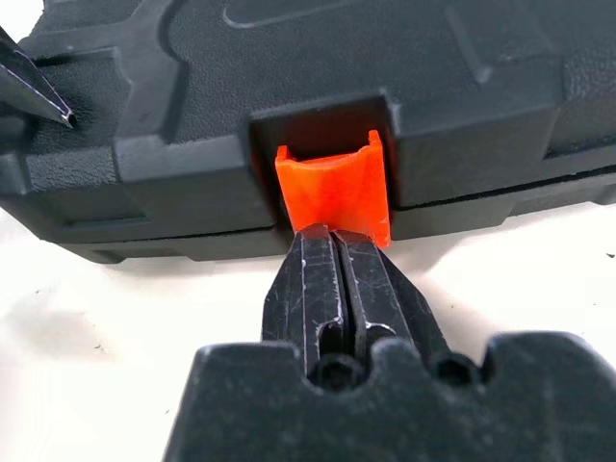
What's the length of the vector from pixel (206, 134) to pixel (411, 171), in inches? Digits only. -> 2.1
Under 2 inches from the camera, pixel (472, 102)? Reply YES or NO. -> NO
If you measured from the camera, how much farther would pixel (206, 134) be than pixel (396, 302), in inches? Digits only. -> 1.2
